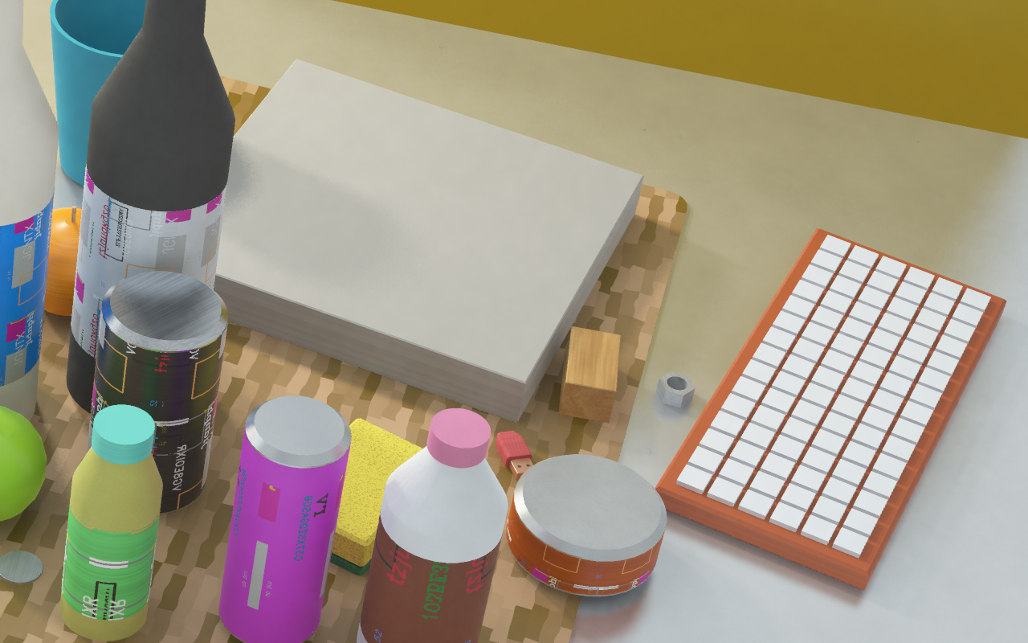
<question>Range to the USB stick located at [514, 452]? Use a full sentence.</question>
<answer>The distance between the lens and the USB stick located at [514, 452] is 1.63m.</answer>
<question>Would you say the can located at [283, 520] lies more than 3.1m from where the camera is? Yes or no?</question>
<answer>no</answer>
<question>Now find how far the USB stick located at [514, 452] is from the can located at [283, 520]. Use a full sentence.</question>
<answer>Going straight from the can located at [283, 520] to the USB stick located at [514, 452] covers 0.23m.</answer>
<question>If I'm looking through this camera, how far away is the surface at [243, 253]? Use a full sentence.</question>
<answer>The camera sees the surface at [243, 253] at a depth of 1.69m.</answer>
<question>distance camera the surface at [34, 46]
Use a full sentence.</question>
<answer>Relative to the camera, the surface at [34, 46] sits at a depth of 1.88m.</answer>
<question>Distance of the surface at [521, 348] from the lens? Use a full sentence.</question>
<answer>The surface at [521, 348] sits 1.67m from the camera.</answer>
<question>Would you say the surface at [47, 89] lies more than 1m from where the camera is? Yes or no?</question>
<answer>yes</answer>
